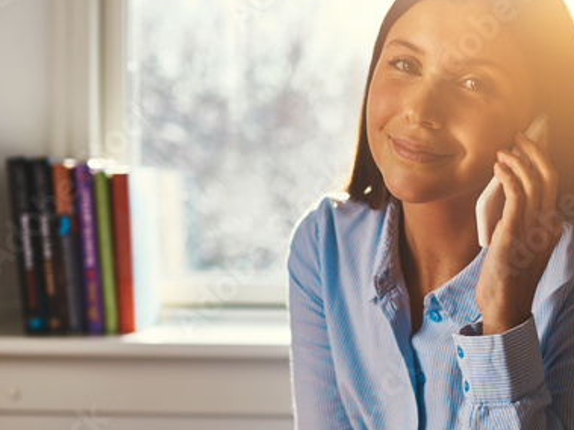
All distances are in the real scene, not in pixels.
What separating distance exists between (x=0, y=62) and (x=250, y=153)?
566 millimetres

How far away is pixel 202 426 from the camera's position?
227 centimetres

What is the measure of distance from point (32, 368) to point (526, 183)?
54.9 inches

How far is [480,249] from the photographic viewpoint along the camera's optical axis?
1.32m

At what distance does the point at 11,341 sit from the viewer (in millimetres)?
2268

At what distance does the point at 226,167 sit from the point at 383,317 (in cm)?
129

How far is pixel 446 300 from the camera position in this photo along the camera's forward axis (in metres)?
1.28

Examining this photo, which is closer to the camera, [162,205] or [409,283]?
[409,283]

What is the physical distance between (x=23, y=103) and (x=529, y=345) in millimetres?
1691

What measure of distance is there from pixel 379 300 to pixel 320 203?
0.20 metres

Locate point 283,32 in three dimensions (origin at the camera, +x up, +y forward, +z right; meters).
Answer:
(0.41, 2.54, 0.00)

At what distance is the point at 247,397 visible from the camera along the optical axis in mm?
2240

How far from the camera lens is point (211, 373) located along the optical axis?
2.24 metres

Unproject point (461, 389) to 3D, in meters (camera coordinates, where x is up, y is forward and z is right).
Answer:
(-0.20, 1.25, 0.20)

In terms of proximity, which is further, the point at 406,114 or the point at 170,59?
the point at 170,59

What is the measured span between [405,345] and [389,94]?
0.98 ft

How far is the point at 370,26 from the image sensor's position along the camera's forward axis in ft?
8.30

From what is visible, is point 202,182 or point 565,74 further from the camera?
point 202,182

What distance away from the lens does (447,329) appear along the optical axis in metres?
1.28

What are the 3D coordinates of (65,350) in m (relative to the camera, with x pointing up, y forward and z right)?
(-0.27, 2.26, -0.44)

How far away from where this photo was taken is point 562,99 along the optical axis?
4.26 ft
